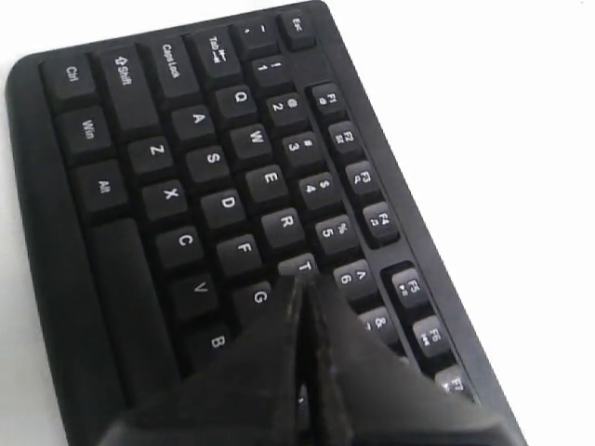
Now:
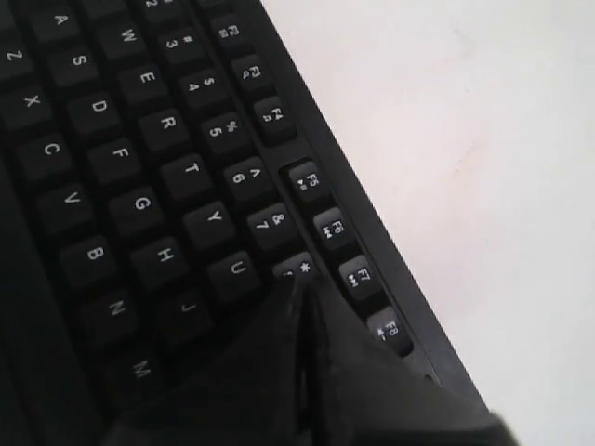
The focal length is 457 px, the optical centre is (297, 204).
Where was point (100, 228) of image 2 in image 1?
[223, 318]
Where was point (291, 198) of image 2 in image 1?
[392, 302]
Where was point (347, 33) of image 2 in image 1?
[442, 128]
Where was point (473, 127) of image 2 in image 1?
[557, 230]
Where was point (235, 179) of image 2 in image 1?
[343, 281]
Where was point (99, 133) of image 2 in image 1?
[226, 227]
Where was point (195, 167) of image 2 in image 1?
[308, 266]
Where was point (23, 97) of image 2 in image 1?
[163, 188]
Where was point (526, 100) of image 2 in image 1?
out of view
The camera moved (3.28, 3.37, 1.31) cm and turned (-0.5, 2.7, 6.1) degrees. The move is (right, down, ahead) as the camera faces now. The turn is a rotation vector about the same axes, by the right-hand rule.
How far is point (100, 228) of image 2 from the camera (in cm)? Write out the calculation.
In image 1: (223, 318)
Lens distortion: small
With the camera's turn undone = (223, 318) rotated by (0.5, -2.7, -6.1) degrees = (213, 323)
Parallax in x = 213 - 100 = 113 px
Pixels from centre = 213 - 297 = -84 px
Depth = (focal length * move right - pixels from centre * move ahead) / parallax = (457 * 3.28 - (-84) * 1.31) / 113 = (1498.96 - (-110.04)) / 113 = 1609 / 113 = 14.2 cm
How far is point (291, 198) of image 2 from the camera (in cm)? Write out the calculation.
In image 1: (392, 302)
Lens distortion: small
With the camera's turn undone = (392, 302) rotated by (0.5, -2.7, -6.1) degrees = (379, 288)
Parallax in y = 288 - 198 = 90 px
Pixels from centre = 288 - 204 = 84 px
Depth = (focal length * move down - pixels from centre * move ahead) / parallax = (457 * 3.37 - 84 * 1.31) / 90 = (1540.09 - 110.04) / 90 = 1430.05 / 90 = 15.9 cm
